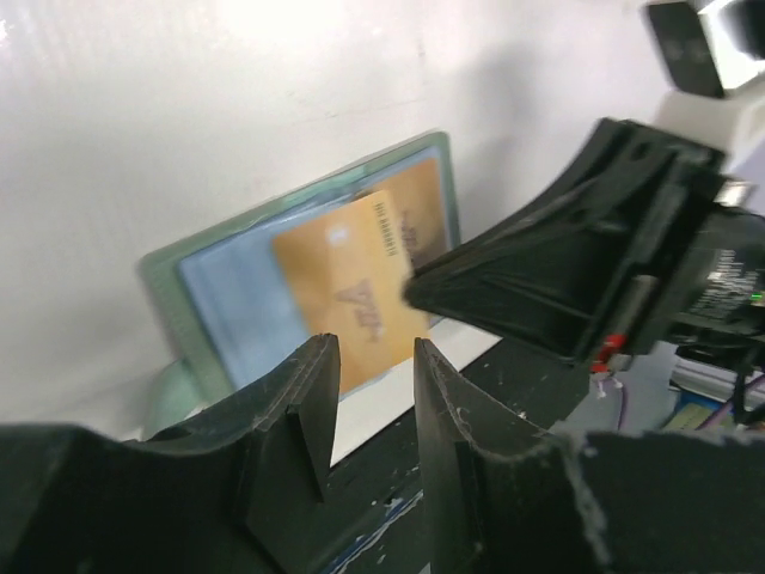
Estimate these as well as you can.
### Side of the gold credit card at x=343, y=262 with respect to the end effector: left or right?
left

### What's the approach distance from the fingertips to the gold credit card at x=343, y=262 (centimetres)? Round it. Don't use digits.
six centimetres

